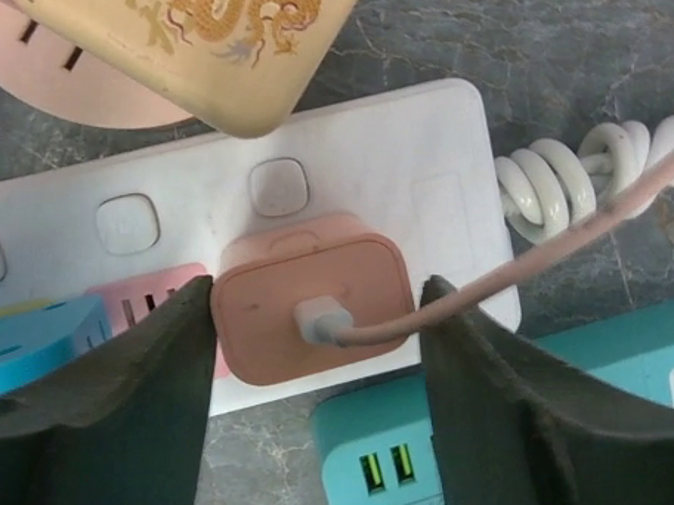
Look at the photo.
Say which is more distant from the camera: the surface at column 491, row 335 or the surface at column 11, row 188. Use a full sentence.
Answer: As for the surface at column 491, row 335 and the surface at column 11, row 188, the farther away is the surface at column 11, row 188.
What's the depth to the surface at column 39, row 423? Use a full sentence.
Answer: Measured from the camera, the surface at column 39, row 423 is 68 mm away.
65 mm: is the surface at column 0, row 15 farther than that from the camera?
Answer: Yep
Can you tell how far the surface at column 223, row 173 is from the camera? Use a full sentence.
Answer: Along the camera's viewing axis, the surface at column 223, row 173 is 171 mm out.
